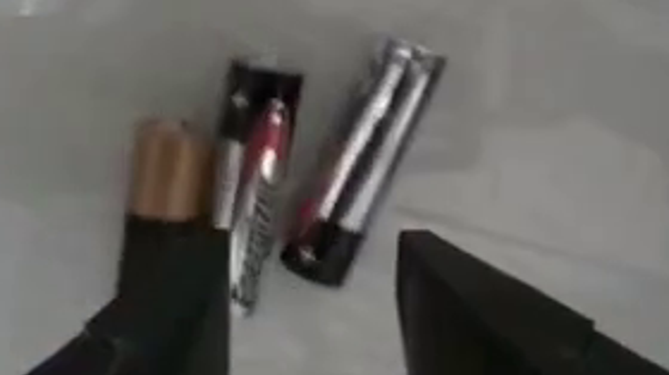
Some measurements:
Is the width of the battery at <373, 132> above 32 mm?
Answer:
Nope
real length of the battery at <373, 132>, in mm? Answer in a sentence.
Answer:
It measures roughly 50 mm.
